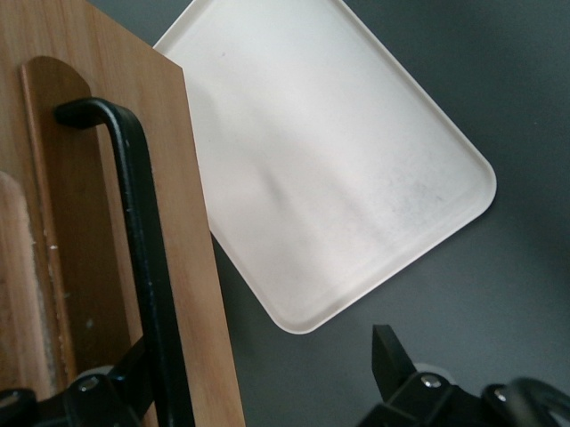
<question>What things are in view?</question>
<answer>A white tray on a dark grey surface, a wooden panel with a black handle, and black gripper parts.</answer>
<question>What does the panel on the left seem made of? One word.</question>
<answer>Wood</answer>
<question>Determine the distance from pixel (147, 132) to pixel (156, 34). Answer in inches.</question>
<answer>Around 12.2 inches.</answer>
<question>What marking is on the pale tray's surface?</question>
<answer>Faint grey smudges</answer>
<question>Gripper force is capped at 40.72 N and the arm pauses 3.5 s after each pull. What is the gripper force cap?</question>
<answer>The gripper force is capped at 40.72 N.</answer>
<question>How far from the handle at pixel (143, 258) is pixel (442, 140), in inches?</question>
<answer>Around 11.8 inches.</answer>
